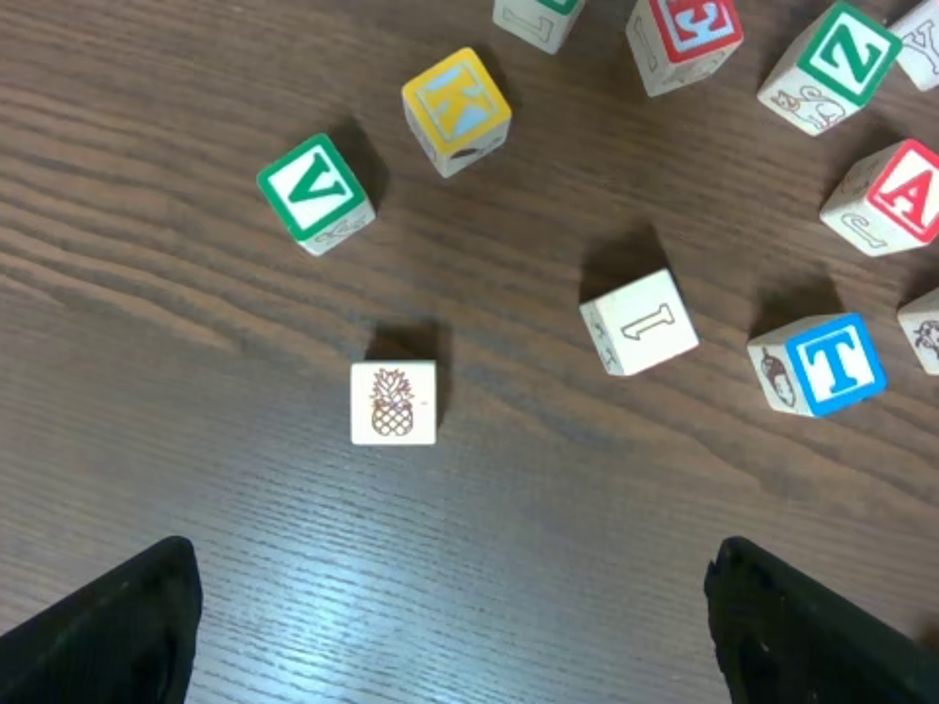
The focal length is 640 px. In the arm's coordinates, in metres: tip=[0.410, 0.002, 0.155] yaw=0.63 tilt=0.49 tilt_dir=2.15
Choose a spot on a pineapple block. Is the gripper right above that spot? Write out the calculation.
Pineapple block: at (394, 384)
Where the gripper would land: (436, 448)
Error right in the picture ≈ -0.016 m
Error up in the picture ≈ 0.026 m
Picture right, in the arm's axes = (cos(yaw), sin(yaw)) = (cos(0.63), sin(0.63)) = (0.808, 0.589)
Picture up, in the arm's axes = (-sin(yaw), cos(yaw)) = (-0.589, 0.808)
Move = error right * picture right + error up * picture up = -0.016 * (0.808, 0.589) + 0.026 * (-0.589, 0.808) = (-0.028, 0.012) m
Goal = tip + move = (0.410, 0.002) + (-0.028, 0.012) = (0.382, 0.014) m
Distance to move = sqrt((-0.028)^2 + 0.012^2) = 0.030 m
Lined up (within 0.02 m)? 0.030 >= 0.02, so no
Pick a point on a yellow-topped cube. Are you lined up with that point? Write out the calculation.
Yellow-topped cube: at (458, 114)
Where the gripper would land: (436, 448)
Error right in the picture ≈ 0.007 m
Error up in the picture ≈ 0.124 m
Picture right, in the arm's axes = (cos(yaw), sin(yaw)) = (cos(0.63), sin(0.63)) = (0.808, 0.589)
Picture up, in the arm's axes = (-sin(yaw), cos(yaw)) = (-0.589, 0.808)
Move = error right * picture right + error up * picture up = 0.007 * (0.808, 0.589) + 0.124 * (-0.589, 0.808) = (-0.067, 0.104) m
Goal = tip + move = (0.410, 0.002) + (-0.067, 0.104) = (0.343, 0.106) m
Distance to move = sqrt((-0.067)^2 + 0.104^2) = 0.124 m
Lined up (within 0.02 m)? 0.124 >= 0.02, so no
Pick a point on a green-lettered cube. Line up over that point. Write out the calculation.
Green-lettered cube: at (312, 186)
Where the gripper would land: (436, 448)
Error right in the picture ≈ -0.045 m
Error up in the picture ≈ 0.097 m
Picture right, in the arm's axes = (cos(yaw), sin(yaw)) = (cos(0.63), sin(0.63)) = (0.808, 0.589)
Picture up, in the arm's axes = (-sin(yaw), cos(yaw)) = (-0.589, 0.808)
Move = error right * picture right + error up * picture up = -0.045 * (0.808, 0.589) + 0.097 * (-0.589, 0.808) = (-0.093, 0.052) m
Goal = tip + move = (0.410, 0.002) + (-0.093, 0.052) = (0.317, 0.054) m
Distance to move = sqrt((-0.093)^2 + 0.052^2) = 0.107 m
Lined up before the move (within 0.02 m)? 0.107 >= 0.02, so no
